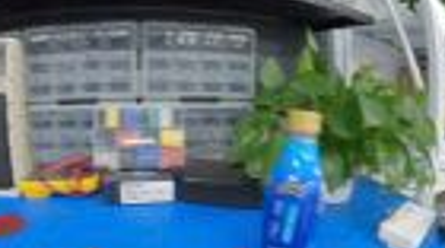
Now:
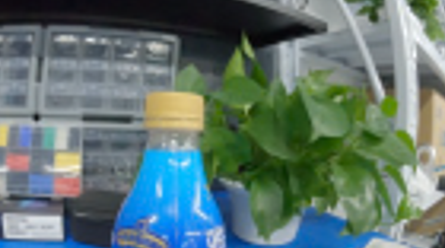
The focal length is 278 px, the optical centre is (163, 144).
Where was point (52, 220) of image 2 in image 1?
[164, 186]
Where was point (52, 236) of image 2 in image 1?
[164, 199]
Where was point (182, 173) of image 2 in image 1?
[309, 154]
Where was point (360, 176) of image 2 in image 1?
[395, 151]
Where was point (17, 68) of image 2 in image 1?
[118, 59]
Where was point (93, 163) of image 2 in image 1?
[189, 137]
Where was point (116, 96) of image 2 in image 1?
[206, 81]
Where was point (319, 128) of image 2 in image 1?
[368, 120]
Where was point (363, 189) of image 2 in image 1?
[397, 161]
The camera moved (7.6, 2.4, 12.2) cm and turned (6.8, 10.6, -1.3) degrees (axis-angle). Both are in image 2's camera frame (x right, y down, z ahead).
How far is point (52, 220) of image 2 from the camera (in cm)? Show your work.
Match in image 1: (164, 186)
Lens distortion: too large to triangulate
Depth ≈ 40.6 cm
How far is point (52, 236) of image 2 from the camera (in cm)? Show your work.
Match in image 1: (164, 199)
Lens distortion: too large to triangulate
Depth ≈ 40.9 cm
